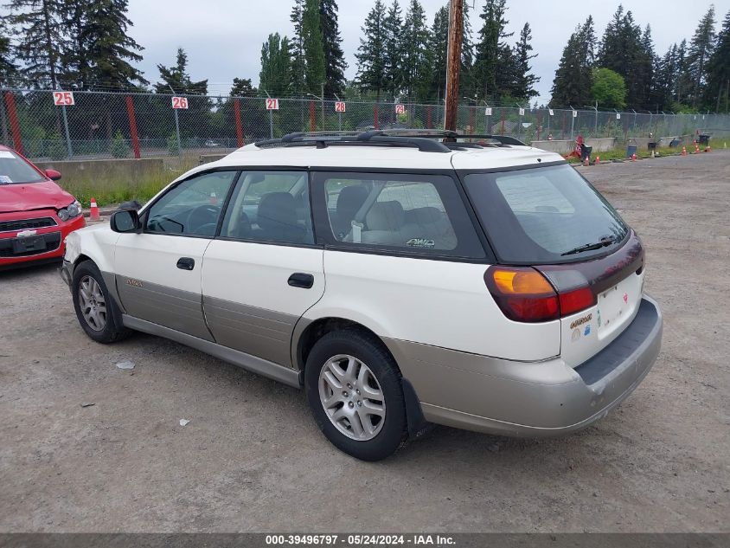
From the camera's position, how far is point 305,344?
11.4ft

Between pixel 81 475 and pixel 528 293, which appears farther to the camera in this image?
pixel 81 475

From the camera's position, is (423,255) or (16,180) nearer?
(423,255)

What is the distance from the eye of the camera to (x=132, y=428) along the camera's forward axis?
3.63 metres

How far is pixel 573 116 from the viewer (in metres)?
35.6

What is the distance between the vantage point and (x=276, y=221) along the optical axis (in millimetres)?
3642

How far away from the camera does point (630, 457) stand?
10.8ft

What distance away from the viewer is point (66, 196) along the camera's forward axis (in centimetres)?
765

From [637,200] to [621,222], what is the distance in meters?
12.5

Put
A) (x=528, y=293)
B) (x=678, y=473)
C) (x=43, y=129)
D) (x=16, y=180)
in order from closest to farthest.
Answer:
1. (x=528, y=293)
2. (x=678, y=473)
3. (x=16, y=180)
4. (x=43, y=129)

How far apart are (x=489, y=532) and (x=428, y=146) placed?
2.00 m

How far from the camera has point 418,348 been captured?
2856 mm

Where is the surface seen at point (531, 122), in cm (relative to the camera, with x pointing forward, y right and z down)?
(3248, 945, -859)

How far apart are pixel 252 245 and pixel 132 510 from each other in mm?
1648

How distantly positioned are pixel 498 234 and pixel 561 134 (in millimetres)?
35589

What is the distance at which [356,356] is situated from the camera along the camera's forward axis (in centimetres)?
310

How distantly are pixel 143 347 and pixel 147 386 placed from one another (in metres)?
0.84

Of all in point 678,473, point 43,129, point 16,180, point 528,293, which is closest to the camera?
point 528,293

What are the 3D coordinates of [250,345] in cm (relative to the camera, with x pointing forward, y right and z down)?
(374, -75, 47)

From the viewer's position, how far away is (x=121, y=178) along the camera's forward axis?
1536cm

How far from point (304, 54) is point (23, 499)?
71595 millimetres

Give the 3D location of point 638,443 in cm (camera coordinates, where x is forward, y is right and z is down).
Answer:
(343, 164, 101)

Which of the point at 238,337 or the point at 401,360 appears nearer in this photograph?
the point at 401,360
